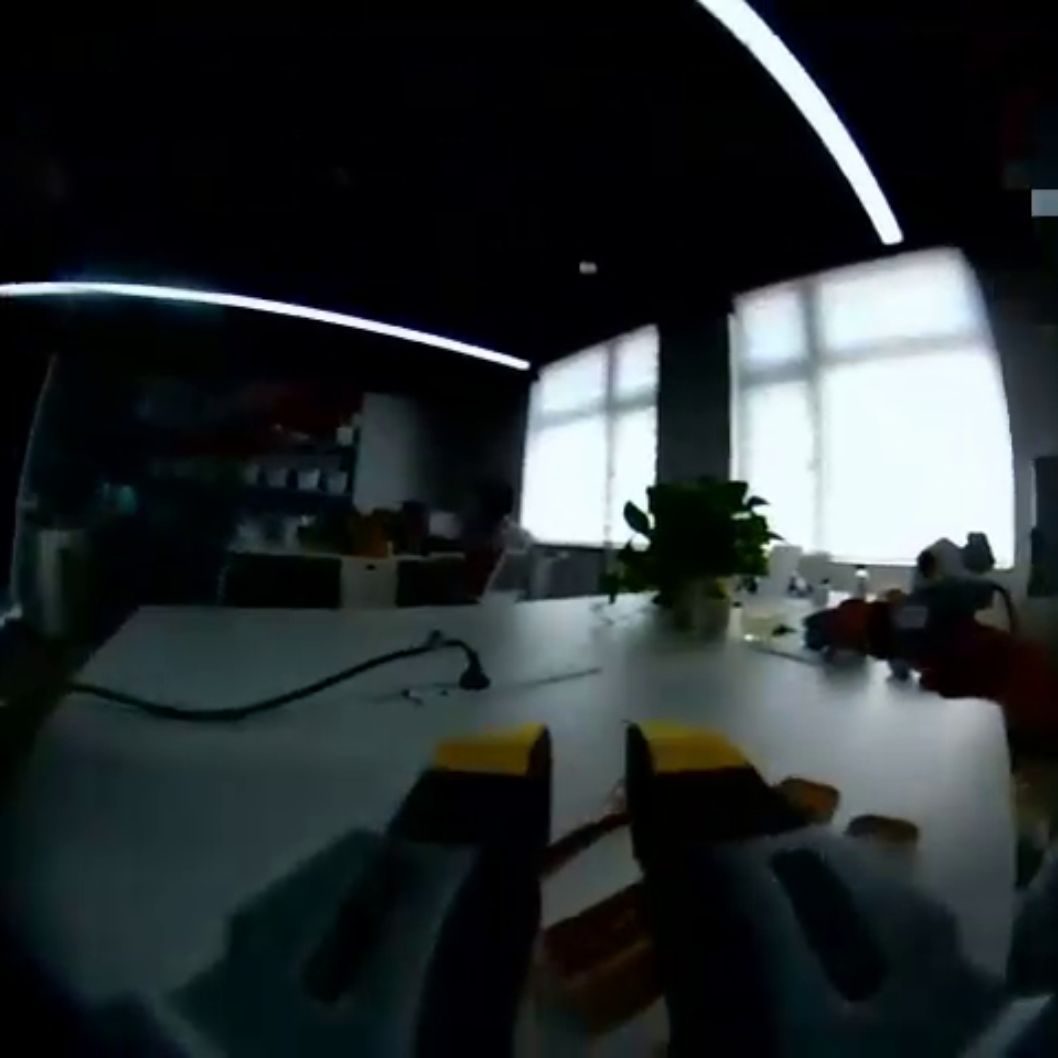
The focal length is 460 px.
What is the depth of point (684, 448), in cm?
313.1
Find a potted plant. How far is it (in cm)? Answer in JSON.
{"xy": [704, 534], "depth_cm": 104.9}
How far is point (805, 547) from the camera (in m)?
2.45
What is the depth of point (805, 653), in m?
0.78
